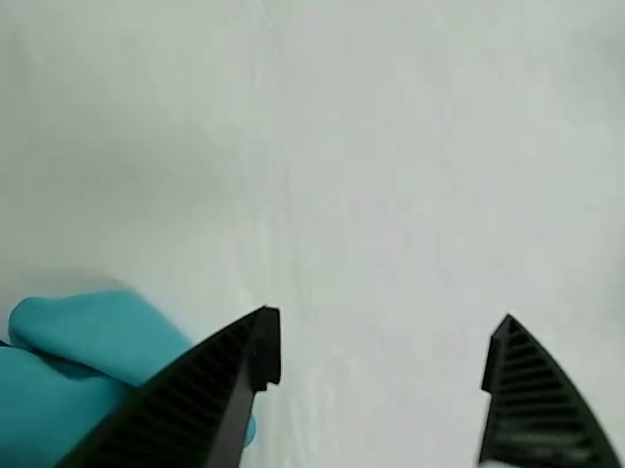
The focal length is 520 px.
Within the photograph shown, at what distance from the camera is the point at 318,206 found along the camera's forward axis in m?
0.233

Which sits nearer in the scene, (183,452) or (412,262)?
(183,452)

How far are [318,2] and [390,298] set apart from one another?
132mm

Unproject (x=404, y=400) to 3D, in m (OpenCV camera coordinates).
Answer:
(0.042, 0.076, 0.237)

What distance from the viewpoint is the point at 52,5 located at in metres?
0.237

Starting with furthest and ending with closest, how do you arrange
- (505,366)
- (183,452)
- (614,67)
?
(614,67) → (505,366) → (183,452)

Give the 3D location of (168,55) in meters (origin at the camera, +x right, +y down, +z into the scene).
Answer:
(-0.064, -0.080, 0.234)

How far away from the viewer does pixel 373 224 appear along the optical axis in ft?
0.759

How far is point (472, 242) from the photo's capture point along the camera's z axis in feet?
0.747

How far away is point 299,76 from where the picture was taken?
229 millimetres

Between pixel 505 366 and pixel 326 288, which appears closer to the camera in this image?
pixel 505 366

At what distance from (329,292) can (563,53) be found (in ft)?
0.458

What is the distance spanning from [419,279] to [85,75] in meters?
0.177

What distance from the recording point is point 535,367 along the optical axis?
0.104 meters

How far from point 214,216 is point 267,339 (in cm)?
12.6

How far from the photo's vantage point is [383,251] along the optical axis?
23.2cm

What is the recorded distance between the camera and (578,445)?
8.5 centimetres

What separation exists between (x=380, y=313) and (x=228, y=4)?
0.499 ft

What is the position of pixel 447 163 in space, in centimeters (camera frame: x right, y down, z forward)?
(5.8, -3.0, 22.6)

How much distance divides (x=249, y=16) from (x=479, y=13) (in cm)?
9.7

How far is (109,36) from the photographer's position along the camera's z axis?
0.236 m

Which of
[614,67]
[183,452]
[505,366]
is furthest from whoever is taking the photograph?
[614,67]

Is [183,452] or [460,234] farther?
[460,234]
